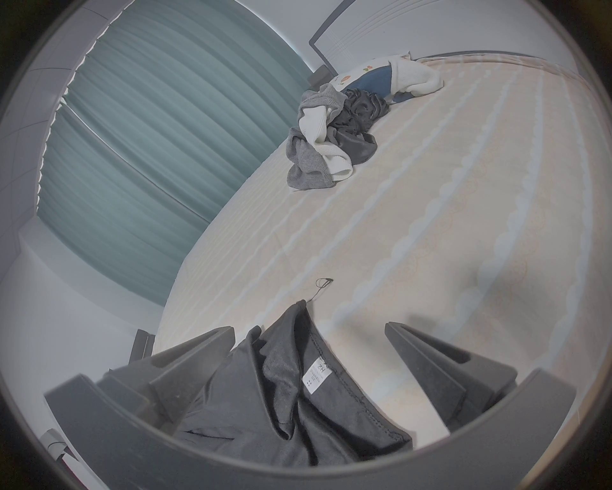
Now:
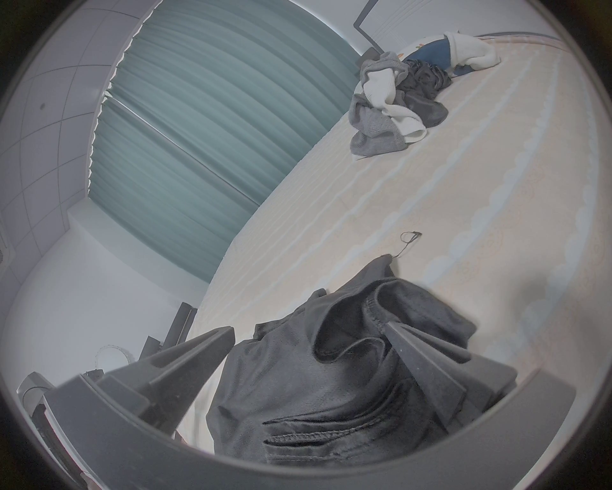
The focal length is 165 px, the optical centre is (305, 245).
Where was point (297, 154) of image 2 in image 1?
[246, 170]
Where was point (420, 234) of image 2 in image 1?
[331, 281]
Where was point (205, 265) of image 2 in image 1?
[157, 288]
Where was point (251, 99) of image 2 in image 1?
[202, 113]
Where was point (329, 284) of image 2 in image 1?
[263, 320]
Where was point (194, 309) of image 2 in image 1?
[151, 335]
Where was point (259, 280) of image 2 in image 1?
[209, 310]
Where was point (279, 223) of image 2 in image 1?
[225, 250]
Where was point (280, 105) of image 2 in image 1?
[230, 120]
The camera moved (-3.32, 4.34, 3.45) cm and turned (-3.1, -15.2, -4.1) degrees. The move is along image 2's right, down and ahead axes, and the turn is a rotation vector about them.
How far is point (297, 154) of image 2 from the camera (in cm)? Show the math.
Same point in image 1: (246, 170)
Lens distortion: too large to triangulate
Depth by eye ≈ 139.8 cm
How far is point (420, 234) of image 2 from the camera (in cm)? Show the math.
Same point in image 1: (331, 281)
Lens distortion: too large to triangulate
Depth by eye ≈ 13.5 cm
